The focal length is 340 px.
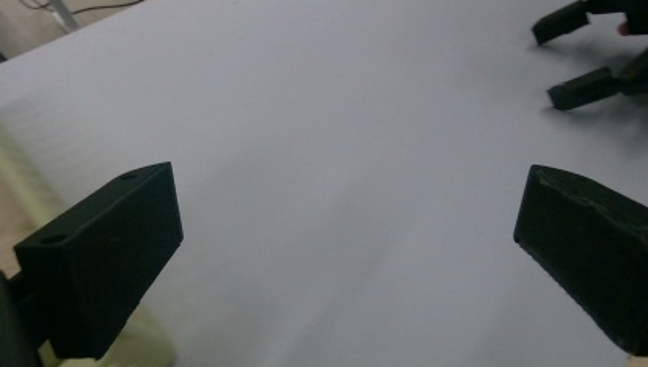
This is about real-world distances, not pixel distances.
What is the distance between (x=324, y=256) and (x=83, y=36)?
33.4 cm

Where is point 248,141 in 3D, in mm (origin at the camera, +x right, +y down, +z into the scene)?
(-58, -32, 263)

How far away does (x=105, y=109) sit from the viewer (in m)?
0.285

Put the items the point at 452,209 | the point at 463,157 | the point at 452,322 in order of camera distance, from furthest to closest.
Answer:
the point at 463,157 → the point at 452,209 → the point at 452,322

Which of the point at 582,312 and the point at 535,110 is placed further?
the point at 535,110

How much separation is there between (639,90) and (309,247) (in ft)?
0.835

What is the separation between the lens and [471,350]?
18.2cm

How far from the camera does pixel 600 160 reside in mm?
249

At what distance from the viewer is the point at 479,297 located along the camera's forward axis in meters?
0.198

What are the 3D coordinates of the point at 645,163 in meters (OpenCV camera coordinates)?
(0.237, -0.014, 0.247)

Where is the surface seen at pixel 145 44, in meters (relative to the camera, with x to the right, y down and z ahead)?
(-0.175, -0.136, 0.332)

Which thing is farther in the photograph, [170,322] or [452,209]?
[452,209]

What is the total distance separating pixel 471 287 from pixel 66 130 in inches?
12.57

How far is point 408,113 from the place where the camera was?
274 mm

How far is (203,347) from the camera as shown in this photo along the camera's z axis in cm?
18.5

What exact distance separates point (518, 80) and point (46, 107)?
0.405 m

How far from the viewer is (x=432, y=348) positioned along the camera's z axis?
183mm

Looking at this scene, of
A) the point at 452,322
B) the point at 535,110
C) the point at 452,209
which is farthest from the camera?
the point at 535,110

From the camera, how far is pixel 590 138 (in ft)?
0.854

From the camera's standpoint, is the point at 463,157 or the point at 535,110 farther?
the point at 535,110

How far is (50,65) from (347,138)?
0.288 metres

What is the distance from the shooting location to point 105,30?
345 mm

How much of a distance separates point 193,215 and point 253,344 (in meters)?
0.093
